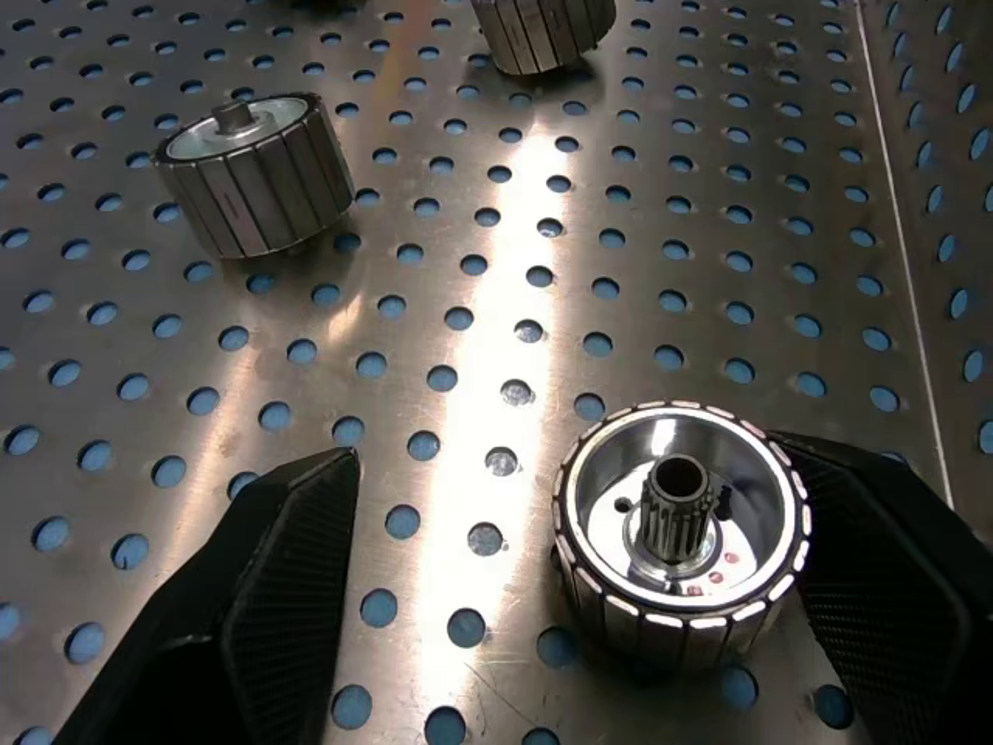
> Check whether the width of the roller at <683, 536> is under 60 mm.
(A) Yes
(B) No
(A)
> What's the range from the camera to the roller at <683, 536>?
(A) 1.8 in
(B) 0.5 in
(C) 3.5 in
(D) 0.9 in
(C)
